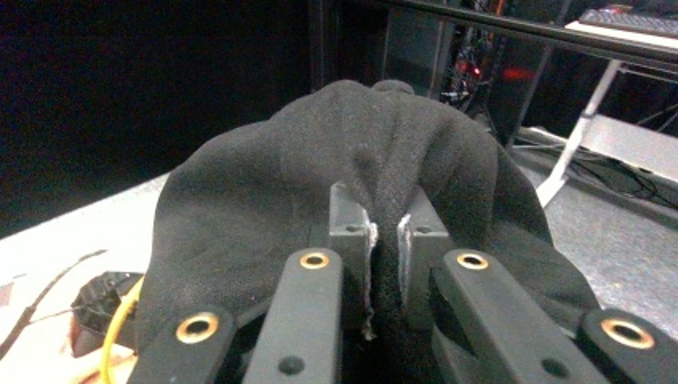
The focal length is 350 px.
How much is the distance from the spot at pixel (339, 40) to the spot at pixel (45, 212), in feet?
4.2 ft
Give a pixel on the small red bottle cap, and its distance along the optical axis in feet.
can't see any small red bottle cap
I need the actual distance from the white stand leg located at (579, 136) to the spot at pixel (613, 140), not the on-screen one. Measure in feet.
0.4 ft
